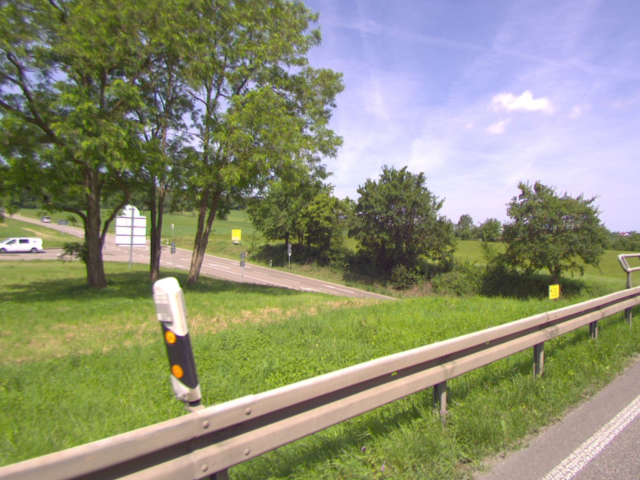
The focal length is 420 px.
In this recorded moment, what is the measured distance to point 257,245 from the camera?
218 ft

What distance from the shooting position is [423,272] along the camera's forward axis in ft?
139

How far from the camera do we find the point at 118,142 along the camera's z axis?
41.9 ft

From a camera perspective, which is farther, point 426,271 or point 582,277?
point 426,271

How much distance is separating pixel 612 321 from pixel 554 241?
2983 cm

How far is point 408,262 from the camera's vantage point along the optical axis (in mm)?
42015

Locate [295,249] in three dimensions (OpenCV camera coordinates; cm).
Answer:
(-313, 128, 5656)

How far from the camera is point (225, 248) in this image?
69.5 meters

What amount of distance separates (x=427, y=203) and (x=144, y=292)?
93.4ft

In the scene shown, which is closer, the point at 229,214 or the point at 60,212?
the point at 60,212

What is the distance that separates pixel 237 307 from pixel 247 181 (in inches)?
244

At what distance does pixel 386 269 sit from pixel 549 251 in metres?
19.0

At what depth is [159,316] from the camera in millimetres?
11155

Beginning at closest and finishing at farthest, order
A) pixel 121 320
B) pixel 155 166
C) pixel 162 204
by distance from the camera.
pixel 121 320 < pixel 155 166 < pixel 162 204

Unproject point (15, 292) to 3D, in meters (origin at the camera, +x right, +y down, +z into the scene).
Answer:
(-12.98, 2.16, 18.73)

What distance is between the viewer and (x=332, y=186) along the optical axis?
5510 cm

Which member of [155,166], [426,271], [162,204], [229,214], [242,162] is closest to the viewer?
[155,166]

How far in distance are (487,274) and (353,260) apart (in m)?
16.5

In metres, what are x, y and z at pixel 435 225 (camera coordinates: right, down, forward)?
(11.10, -1.34, 40.06)

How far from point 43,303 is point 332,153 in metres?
12.2

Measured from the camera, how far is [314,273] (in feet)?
168

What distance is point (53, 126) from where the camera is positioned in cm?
1183

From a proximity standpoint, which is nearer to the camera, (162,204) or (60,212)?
(60,212)
